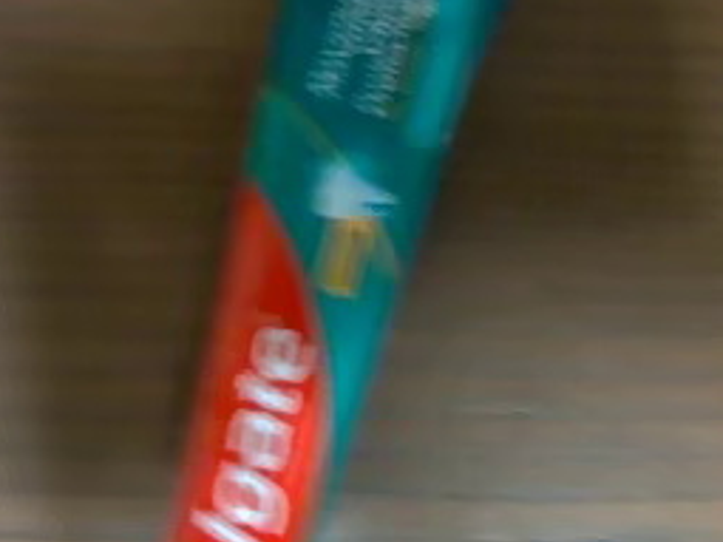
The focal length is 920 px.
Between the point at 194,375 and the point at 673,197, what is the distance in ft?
0.28

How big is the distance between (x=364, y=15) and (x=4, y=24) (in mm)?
56

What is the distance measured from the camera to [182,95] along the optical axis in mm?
154

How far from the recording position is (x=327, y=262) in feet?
0.46

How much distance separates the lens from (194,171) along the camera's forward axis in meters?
0.15

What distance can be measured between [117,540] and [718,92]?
125mm

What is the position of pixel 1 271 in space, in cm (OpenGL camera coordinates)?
(-5.5, 0.0, -15.7)

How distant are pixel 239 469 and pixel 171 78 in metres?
0.06

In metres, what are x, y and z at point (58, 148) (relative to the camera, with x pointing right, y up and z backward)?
(-0.046, 0.019, -0.156)

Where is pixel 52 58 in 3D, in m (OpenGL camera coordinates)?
(-0.047, 0.033, -0.155)

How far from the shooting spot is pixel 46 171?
0.16 meters

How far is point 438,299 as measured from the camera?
15.4 centimetres

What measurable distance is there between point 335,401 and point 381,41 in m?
0.06

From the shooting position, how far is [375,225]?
0.14m

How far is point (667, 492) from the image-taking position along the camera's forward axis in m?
0.15

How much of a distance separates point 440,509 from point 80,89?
89 mm

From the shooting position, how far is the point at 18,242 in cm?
15.7

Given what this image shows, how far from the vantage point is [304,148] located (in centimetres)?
14.1
